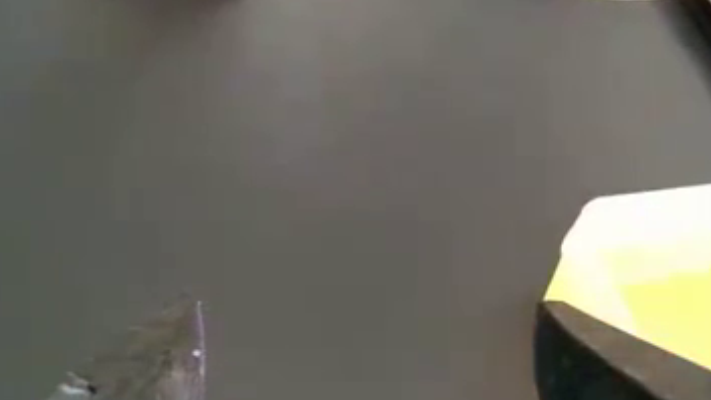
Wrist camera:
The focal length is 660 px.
In this picture, how far from the camera is the surface at (x=192, y=180) in cm?
32.5

Check: the surface at (x=528, y=27) nearer than 56 centimetres to camera?
yes

Find which of the surface at (x=411, y=227) and the surface at (x=617, y=49) lies farther from the camera.
surface at (x=617, y=49)

How far off is the surface at (x=316, y=239) from whoever took this picture in cm?
31.2

Give the depth of the surface at (x=41, y=172) relative to the camera. Use cm.
31.5

What depth does the camera see the surface at (x=322, y=104) at in cm?
37.4

